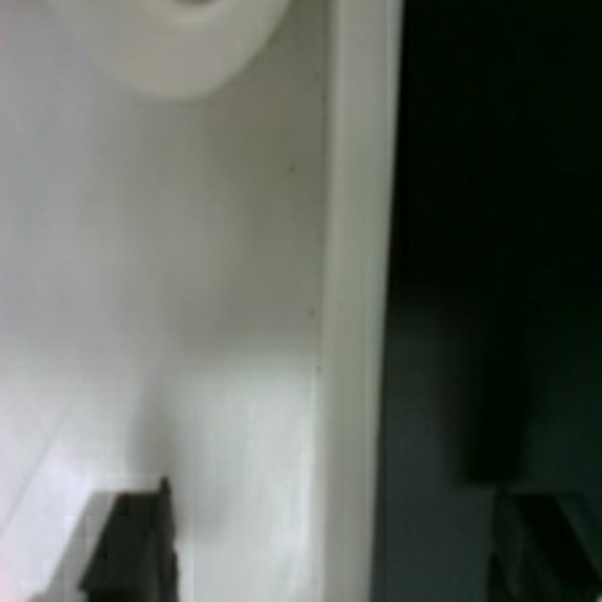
Q: the depth at the spot at [546, 436]?
a) 10 centimetres
b) 5 centimetres
A: a) 10 centimetres
Q: camera to the spot at [573, 310] distance pls
a) 9 centimetres
b) 42 centimetres
c) 20 centimetres
A: a) 9 centimetres
Q: Report the point-to-point distance between the spot at [573, 310] and the spot at [546, 436]. No need to be exact.
A: 2 centimetres
